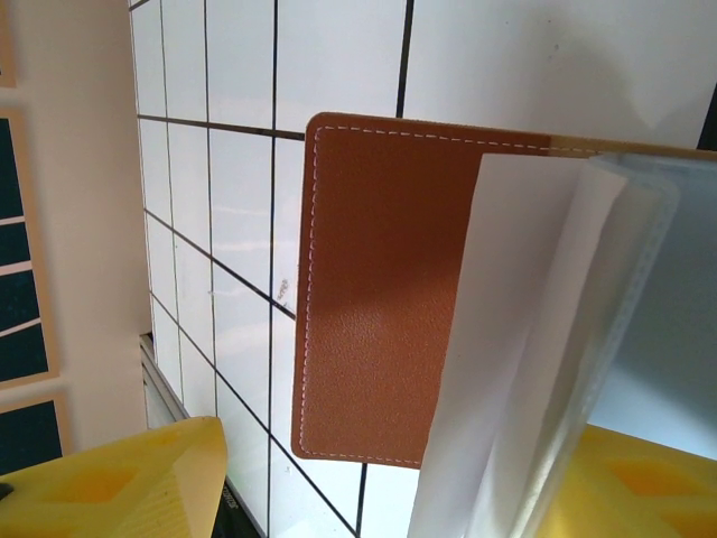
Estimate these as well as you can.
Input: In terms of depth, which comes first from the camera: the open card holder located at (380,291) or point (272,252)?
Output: the open card holder located at (380,291)
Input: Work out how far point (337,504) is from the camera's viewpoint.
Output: 24.5 centimetres
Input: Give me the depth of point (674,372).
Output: 9.2 centimetres
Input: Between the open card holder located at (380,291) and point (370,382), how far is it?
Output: 2.6 centimetres
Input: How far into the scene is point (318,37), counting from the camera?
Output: 20.0 centimetres
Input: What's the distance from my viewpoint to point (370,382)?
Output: 11.8 centimetres
